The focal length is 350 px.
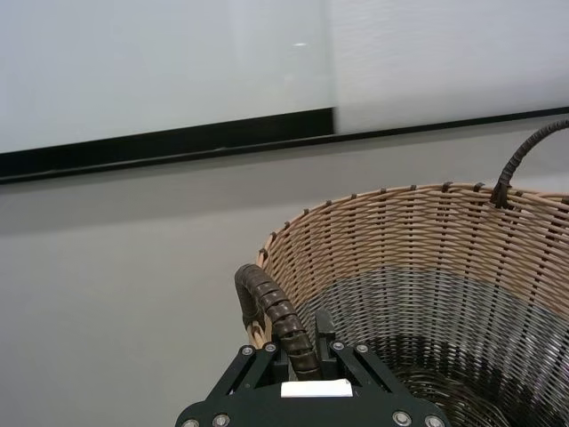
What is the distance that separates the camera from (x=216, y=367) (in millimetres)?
604

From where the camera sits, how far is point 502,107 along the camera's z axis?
2.119 ft

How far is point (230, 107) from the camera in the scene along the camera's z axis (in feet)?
1.47

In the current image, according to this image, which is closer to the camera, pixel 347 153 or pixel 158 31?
pixel 158 31

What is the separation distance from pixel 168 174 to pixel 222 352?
0.32 meters

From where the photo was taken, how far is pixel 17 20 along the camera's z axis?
33.2 cm

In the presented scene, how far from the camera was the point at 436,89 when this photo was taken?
57.3 centimetres

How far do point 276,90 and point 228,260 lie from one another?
26.2 cm

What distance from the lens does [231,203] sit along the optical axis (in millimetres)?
518

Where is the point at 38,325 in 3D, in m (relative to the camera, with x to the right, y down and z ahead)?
(-0.324, 0.145, 0.463)

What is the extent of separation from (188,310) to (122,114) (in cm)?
30.7

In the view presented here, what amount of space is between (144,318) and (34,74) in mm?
345

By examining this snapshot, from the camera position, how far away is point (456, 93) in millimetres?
594

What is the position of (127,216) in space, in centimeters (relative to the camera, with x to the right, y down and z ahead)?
(-20.3, -0.1, 46.2)

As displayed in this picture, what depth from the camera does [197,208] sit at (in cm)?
49.9

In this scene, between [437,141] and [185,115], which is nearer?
[185,115]

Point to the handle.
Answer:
(274, 314)
